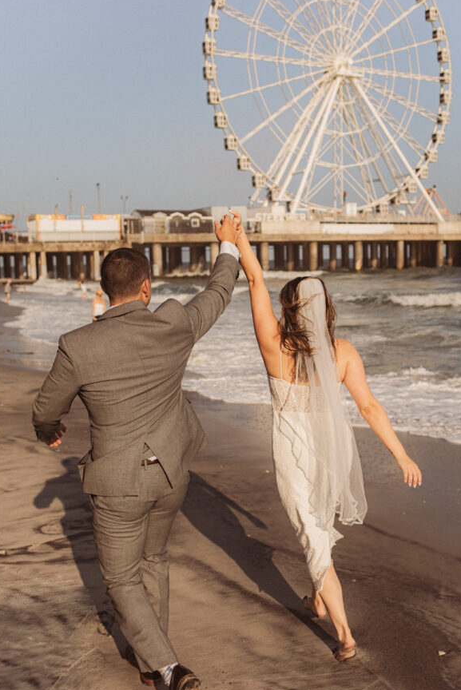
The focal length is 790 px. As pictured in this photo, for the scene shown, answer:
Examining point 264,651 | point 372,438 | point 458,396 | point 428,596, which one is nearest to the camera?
point 264,651

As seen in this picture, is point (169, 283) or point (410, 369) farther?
point (169, 283)

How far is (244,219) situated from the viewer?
5025 cm

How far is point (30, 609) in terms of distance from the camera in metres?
2.73

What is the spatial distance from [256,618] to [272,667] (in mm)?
344

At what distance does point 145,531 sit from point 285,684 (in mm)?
626

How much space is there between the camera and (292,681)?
2311 mm

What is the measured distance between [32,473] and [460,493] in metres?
2.38

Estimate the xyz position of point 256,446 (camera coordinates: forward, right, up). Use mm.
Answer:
(5439, 177, -705)

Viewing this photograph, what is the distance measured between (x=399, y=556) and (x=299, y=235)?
4613 cm

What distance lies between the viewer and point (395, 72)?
44098mm

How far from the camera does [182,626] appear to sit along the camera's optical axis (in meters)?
2.64

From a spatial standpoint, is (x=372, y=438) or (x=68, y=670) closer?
(x=68, y=670)

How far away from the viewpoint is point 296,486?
2.57m

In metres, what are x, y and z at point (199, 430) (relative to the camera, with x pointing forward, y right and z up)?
(2.33, -0.09, -0.25)

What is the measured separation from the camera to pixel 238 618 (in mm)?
2717

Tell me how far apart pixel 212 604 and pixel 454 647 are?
0.84m

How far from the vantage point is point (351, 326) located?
56.3ft

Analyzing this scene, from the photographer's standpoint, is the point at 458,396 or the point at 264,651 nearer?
the point at 264,651

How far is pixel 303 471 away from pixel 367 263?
65.1 meters

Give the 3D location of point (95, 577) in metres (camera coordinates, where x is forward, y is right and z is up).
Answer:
(3.03, -0.52, -0.90)

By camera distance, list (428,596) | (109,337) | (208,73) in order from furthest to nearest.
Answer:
1. (208,73)
2. (428,596)
3. (109,337)

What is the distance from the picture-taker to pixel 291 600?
9.59 ft
